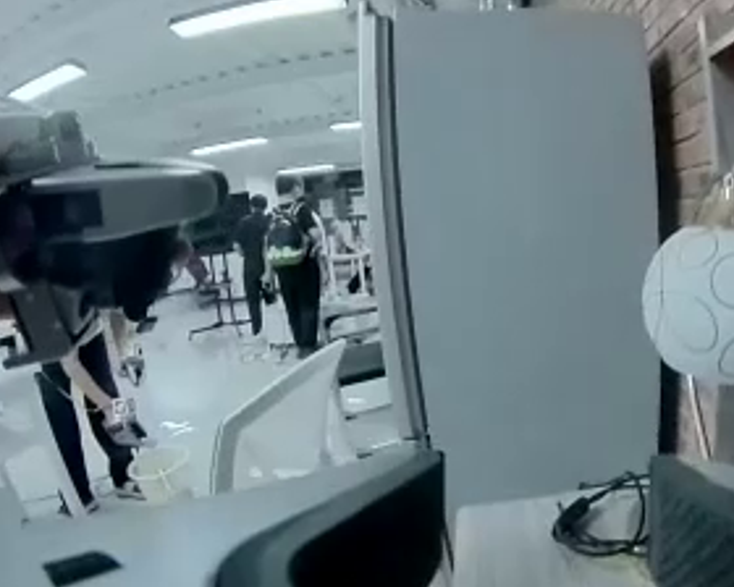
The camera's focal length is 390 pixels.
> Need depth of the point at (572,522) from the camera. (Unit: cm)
Approx. 39.4 cm
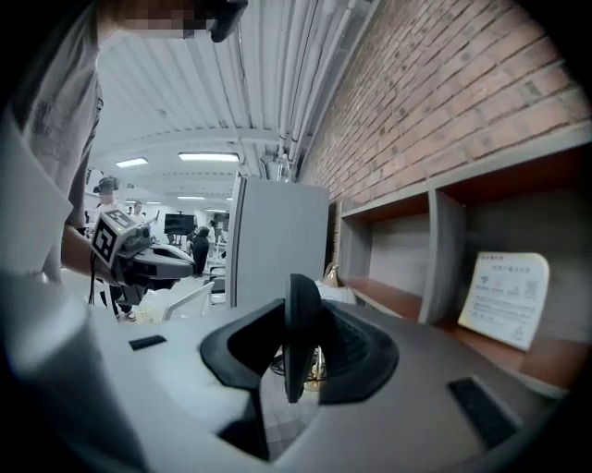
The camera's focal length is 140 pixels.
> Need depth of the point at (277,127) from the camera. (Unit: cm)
Approx. 201.9 cm
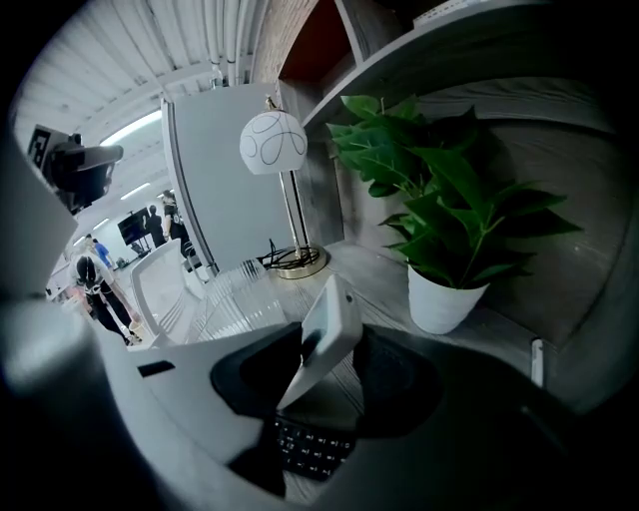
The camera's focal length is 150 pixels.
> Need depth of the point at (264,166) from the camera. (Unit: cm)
Approx. 23.8 cm
